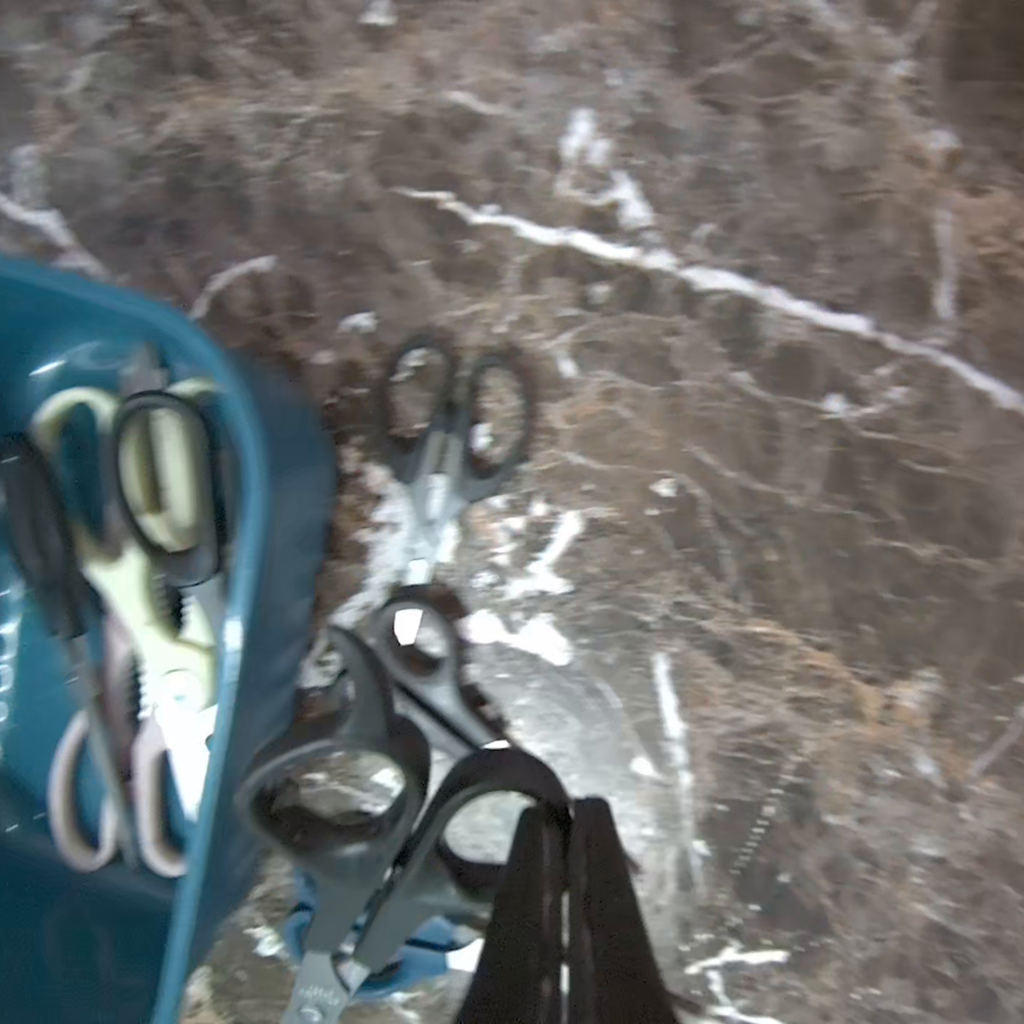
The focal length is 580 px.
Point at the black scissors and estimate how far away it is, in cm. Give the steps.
Location: (443, 471)
Edges: (388, 464), (529, 436)
Size in pixels = √((529 - 388)² + (464 - 436)²) = 144 px
Actual size ≈ 5.4 cm
Depth = focal length × actual size / size in pixels = 580 × 5.4 / 144 = 21.8 cm
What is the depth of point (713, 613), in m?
0.209
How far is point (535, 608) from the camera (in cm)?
21.8
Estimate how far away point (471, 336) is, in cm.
21.3
